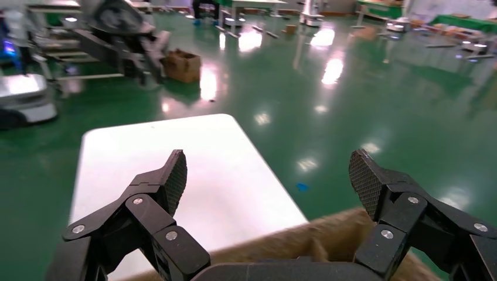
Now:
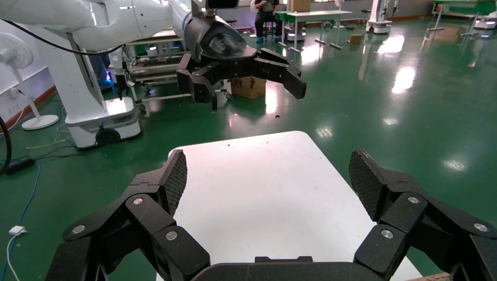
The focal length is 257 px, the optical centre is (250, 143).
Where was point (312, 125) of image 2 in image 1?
[248, 111]
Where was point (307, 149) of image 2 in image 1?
[233, 132]
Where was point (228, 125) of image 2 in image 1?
[160, 109]
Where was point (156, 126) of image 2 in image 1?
[76, 108]
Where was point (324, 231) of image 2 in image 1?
[242, 207]
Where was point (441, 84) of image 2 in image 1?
[360, 77]
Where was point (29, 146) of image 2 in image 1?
out of view
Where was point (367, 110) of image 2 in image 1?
[297, 97]
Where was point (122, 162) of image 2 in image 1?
[32, 149]
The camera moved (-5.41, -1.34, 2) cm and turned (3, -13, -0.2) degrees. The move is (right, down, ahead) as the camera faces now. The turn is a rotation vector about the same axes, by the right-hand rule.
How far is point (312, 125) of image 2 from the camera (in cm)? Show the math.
Match in image 1: (248, 111)
Lens distortion: small
With the camera's turn undone = (248, 111) rotated by (-3, 13, 0.2) degrees = (307, 124)
Shift in x = 307 - 312 = -5 px, too small to triangulate
Depth ≈ 207.1 cm
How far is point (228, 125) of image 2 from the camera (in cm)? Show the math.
Match in image 1: (160, 109)
Lens distortion: small
With the camera's turn undone = (160, 109) rotated by (-3, 13, 0.2) degrees = (222, 124)
Shift in x = 222 - 228 = -6 px, too small to triangulate
Depth ≈ 213.4 cm
